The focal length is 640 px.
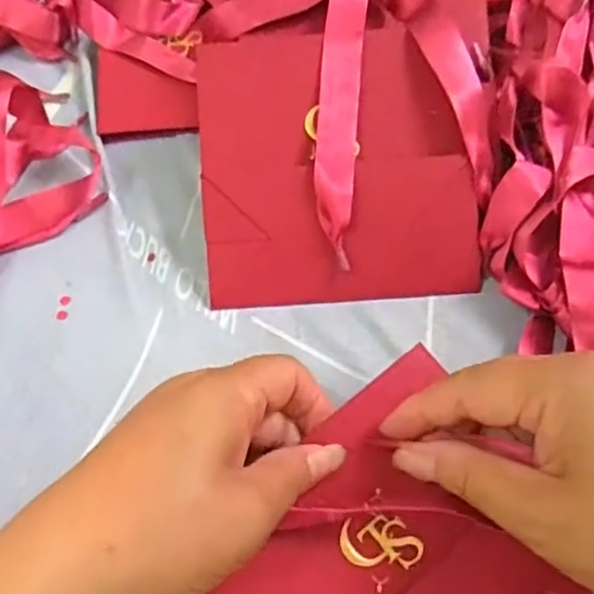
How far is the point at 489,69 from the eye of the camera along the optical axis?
34.5cm

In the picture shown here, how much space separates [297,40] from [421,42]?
2.53 inches

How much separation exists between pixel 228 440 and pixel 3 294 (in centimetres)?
19.1

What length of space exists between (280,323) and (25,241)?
0.496 feet

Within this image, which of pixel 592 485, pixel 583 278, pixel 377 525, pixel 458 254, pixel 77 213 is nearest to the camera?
pixel 592 485

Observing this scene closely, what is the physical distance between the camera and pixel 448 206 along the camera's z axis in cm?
32.7

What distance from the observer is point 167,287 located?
0.34 metres

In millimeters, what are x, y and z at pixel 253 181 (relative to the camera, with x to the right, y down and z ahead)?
(-22, -59, 330)

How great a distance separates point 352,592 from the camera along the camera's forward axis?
0.822ft

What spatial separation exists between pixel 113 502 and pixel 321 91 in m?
0.23

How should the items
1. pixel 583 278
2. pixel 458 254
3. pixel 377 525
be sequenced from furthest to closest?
pixel 458 254 > pixel 583 278 > pixel 377 525

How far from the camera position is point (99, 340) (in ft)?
1.08

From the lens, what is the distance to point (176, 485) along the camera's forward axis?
198 mm

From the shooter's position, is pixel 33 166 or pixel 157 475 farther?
pixel 33 166

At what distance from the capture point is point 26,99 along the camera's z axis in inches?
15.12

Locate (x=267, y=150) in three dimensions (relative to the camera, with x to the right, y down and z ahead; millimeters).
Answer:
(-15, -76, 330)

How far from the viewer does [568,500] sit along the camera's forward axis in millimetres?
198

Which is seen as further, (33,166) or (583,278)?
(33,166)

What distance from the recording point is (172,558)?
192mm

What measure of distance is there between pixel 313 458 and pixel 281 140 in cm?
16.5

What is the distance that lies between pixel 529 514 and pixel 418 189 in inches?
6.92

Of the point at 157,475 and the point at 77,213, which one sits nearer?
the point at 157,475

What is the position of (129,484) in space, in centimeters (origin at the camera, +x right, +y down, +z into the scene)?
(-5.1, 5.7, 19.6)
